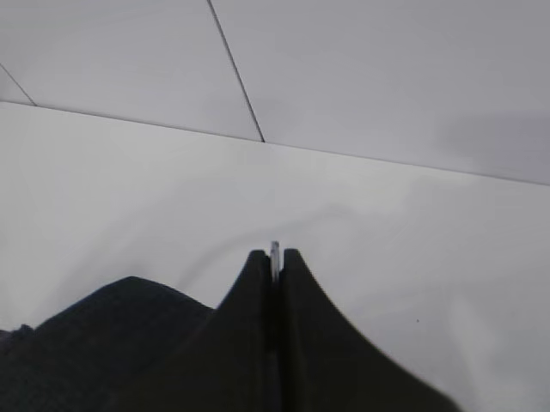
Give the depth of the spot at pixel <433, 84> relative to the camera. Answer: 12.5 inches.
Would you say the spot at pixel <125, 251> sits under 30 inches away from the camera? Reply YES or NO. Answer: YES.
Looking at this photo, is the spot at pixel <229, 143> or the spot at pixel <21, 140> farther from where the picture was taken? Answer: The spot at pixel <21, 140>.
